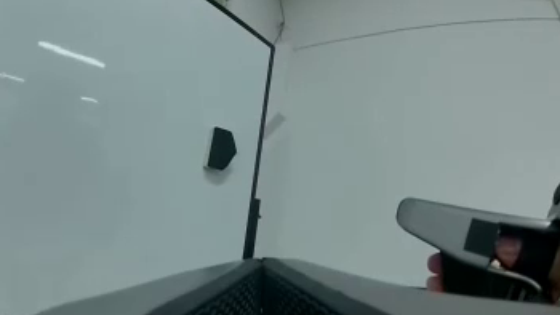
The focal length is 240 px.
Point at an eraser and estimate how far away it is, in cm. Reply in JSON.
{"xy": [223, 149], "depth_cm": 64.7}
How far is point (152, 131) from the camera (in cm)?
53.5
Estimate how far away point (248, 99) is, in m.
0.78
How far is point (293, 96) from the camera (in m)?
1.49
